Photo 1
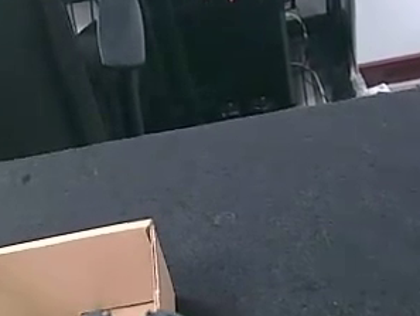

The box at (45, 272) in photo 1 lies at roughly 30 centimeters from the camera.
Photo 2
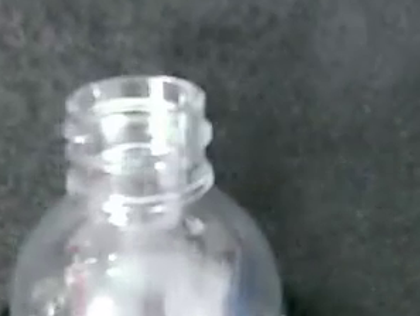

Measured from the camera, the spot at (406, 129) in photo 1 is 38 centimeters away.
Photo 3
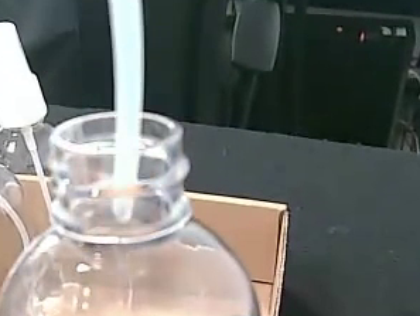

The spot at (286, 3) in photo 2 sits 10 centimeters from the camera.
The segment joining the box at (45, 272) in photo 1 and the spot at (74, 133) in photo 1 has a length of 31 centimeters.
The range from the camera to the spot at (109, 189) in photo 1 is 39 centimeters.
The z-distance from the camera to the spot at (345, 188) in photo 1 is 35 centimeters.
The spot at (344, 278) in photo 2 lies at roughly 12 centimeters from the camera.
